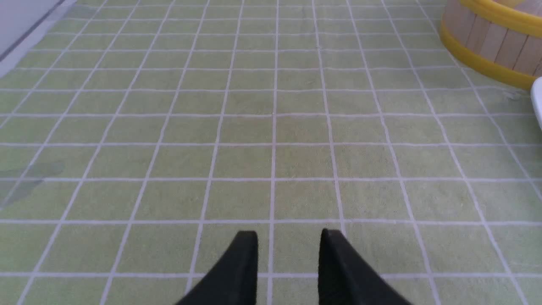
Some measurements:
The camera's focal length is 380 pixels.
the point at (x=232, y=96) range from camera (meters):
0.37
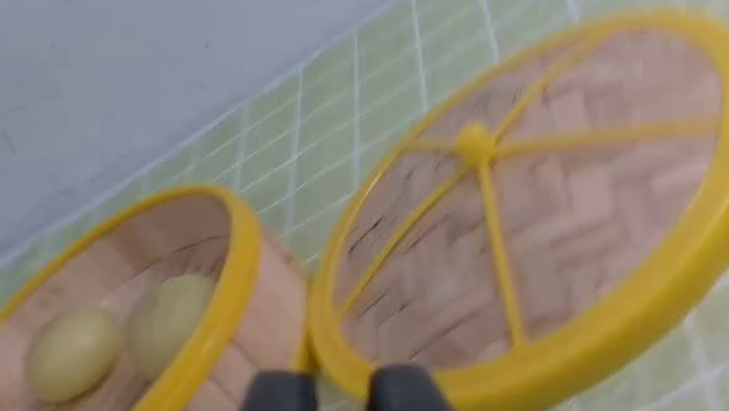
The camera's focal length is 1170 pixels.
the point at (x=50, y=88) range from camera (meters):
0.81
